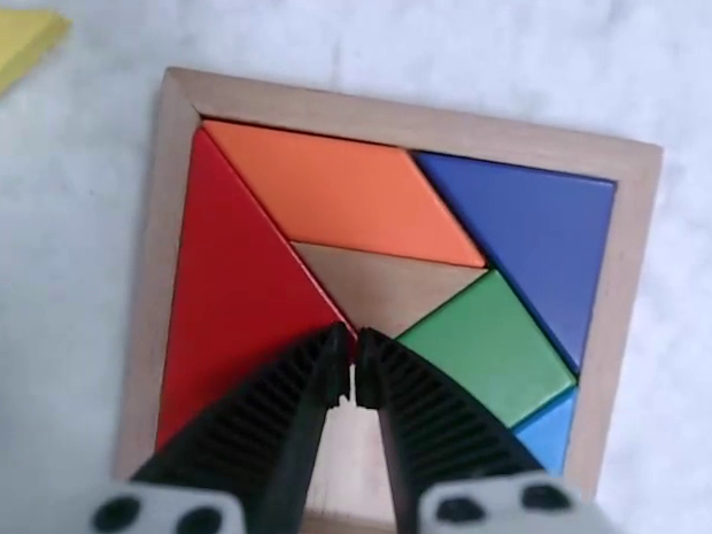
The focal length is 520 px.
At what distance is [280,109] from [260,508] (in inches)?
3.35

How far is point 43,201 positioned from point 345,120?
81mm

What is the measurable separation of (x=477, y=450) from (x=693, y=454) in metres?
0.086

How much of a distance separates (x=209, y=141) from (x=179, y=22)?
32 millimetres

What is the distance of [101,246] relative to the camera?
0.443ft

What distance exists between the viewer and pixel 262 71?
0.128 metres

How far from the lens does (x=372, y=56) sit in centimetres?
12.7

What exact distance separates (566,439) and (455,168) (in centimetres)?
7.3

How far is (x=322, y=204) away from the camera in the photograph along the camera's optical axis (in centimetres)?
12.4

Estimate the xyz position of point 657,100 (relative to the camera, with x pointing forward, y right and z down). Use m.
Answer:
(0.127, 0.073, -0.041)

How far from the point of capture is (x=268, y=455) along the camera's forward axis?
88 millimetres

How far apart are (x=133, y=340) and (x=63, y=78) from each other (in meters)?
0.068

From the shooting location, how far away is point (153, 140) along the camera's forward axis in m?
0.131

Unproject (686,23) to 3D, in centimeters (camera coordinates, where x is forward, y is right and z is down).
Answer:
(12.5, 8.0, -5.9)

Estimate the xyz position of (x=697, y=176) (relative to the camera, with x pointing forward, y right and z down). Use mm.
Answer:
(129, 84, -22)

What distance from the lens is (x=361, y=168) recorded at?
0.123 meters

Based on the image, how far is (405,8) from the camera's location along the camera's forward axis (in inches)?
4.95

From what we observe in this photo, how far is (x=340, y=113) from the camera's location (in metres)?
0.122
